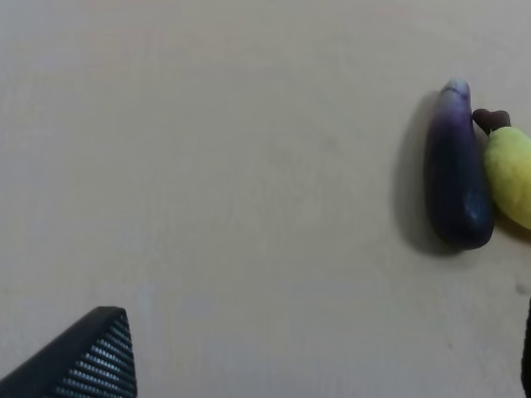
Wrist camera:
The eggplant within 40 cm of the fingers' ends?
Yes
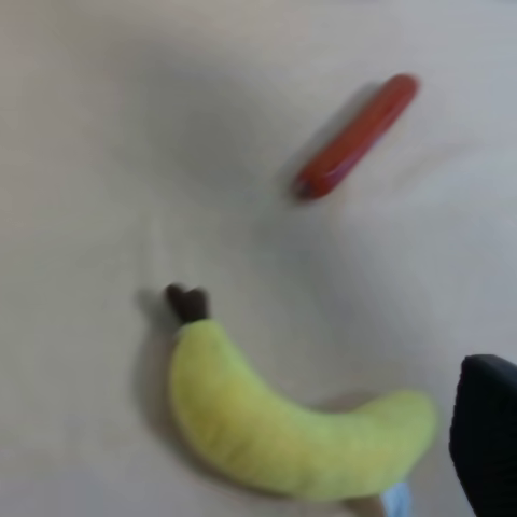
The plush banana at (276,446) within 10 cm of the fingers' ends?
No
